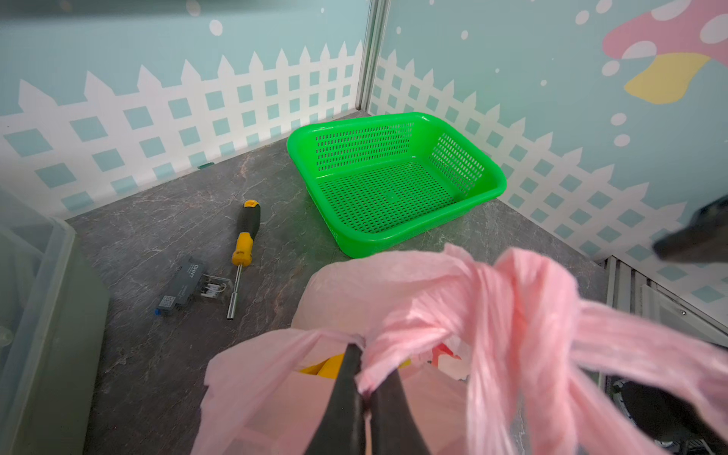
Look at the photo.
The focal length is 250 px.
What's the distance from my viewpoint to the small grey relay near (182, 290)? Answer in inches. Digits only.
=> 12.5
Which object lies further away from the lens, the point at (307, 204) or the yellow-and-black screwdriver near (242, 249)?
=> point at (307, 204)
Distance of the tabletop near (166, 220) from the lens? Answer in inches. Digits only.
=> 15.8
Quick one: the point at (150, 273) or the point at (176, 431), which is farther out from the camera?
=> point at (150, 273)
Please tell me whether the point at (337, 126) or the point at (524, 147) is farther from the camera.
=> point at (524, 147)
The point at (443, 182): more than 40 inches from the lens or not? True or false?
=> False.
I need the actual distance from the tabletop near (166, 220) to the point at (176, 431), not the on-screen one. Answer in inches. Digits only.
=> 10.9
